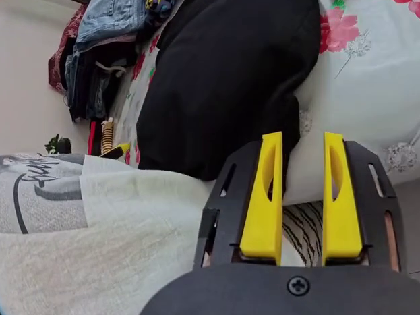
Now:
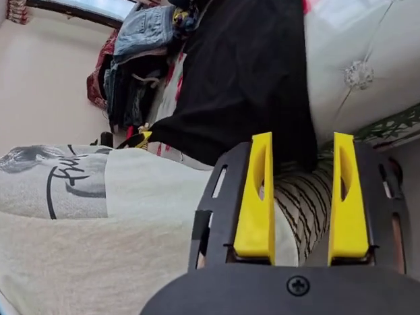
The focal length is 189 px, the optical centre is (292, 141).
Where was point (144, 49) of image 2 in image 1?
[111, 35]
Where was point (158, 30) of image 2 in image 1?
[128, 13]
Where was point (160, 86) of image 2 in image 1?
[126, 76]
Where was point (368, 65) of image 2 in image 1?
[413, 149]
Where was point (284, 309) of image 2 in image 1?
on the gripper
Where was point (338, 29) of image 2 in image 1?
[385, 92]
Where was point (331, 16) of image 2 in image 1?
[375, 68]
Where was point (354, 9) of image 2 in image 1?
[405, 69]
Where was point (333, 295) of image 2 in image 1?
on the gripper
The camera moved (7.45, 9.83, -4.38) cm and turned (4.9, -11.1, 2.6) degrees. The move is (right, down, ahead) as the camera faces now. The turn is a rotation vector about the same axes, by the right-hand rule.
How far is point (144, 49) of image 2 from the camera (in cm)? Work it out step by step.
In image 1: (111, 35)
Lens distortion: too large to triangulate
Depth ≈ 70.0 cm
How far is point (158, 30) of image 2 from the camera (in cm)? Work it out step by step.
In image 1: (128, 13)
Lens distortion: too large to triangulate
Depth ≈ 70.4 cm
